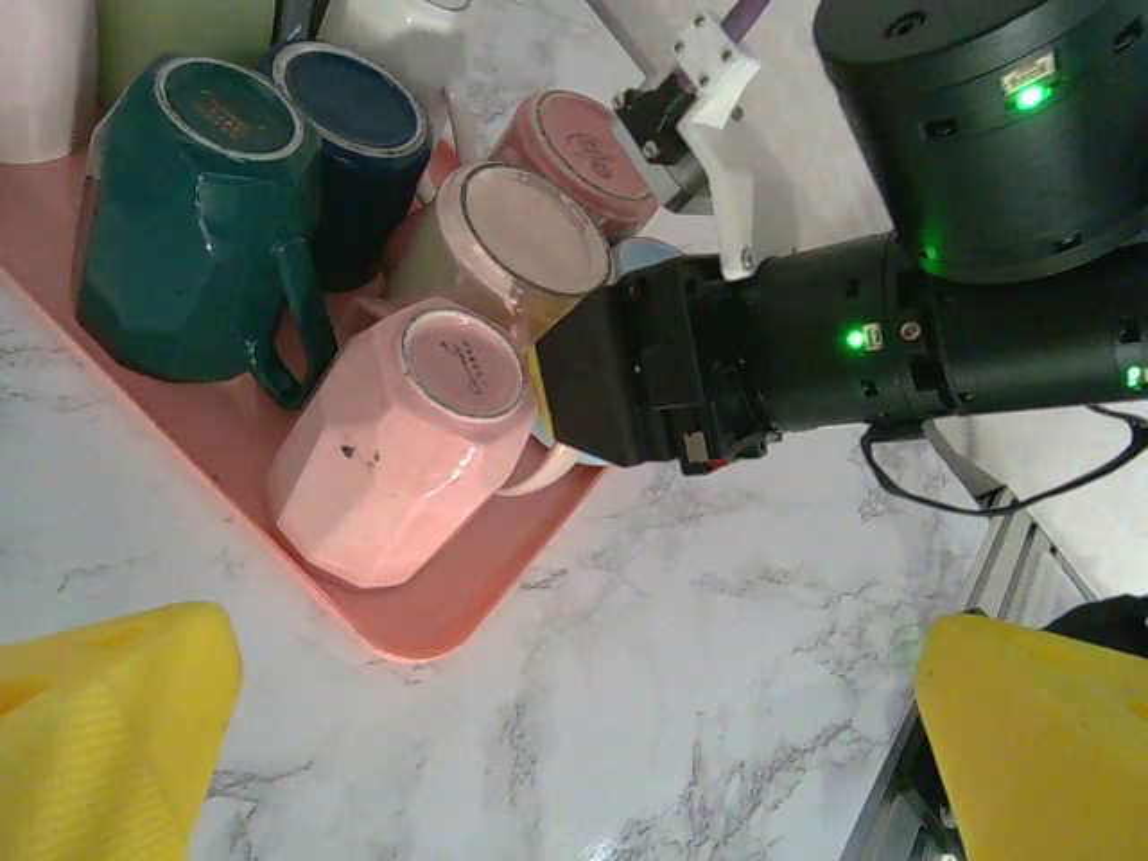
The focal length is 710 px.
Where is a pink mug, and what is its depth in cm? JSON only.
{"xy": [404, 449], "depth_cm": 22.8}
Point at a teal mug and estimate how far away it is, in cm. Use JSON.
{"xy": [189, 216], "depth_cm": 23.4}
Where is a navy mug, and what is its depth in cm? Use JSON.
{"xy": [359, 135], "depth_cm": 30.9}
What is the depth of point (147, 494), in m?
0.272
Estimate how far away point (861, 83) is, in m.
0.131
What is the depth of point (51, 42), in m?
0.275
